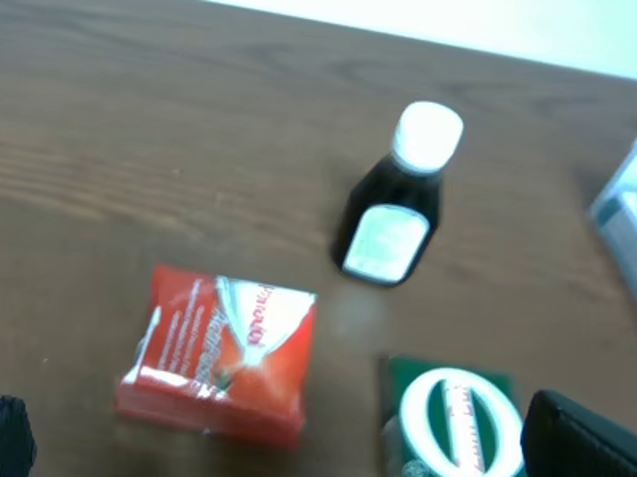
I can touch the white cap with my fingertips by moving 8.1 cm to the right, 0.7 cm up and 18.2 cm forward.
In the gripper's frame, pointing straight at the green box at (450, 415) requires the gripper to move down.
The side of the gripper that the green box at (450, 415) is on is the right.
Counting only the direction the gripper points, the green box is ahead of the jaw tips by 10.9 cm.
